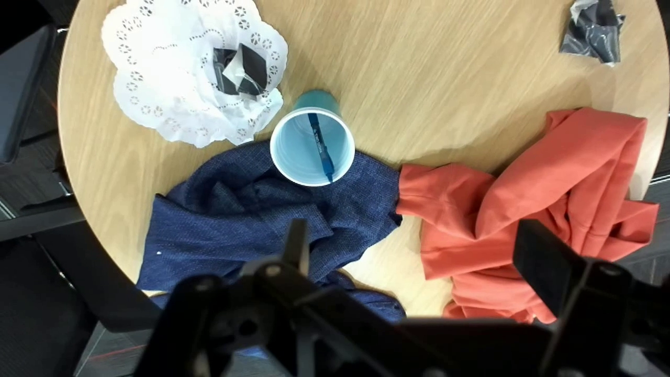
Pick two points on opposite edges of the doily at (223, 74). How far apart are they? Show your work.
Actual size ≈ 21.6 cm
Endpoints: (115, 74), (283, 74)
Apparent size = 283 − 115 = 168 px
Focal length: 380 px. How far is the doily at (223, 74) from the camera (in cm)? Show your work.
Depth = focal length × actual size / apparent size = 380 × 21.6 / 168 = 48.9 cm
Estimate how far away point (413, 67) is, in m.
0.519
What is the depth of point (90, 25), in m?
0.478
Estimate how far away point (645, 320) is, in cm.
11.1
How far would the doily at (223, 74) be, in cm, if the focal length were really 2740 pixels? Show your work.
Depth = focal length × actual size / apparent size = 2740 × 21.6 / 168 = 352.3 cm
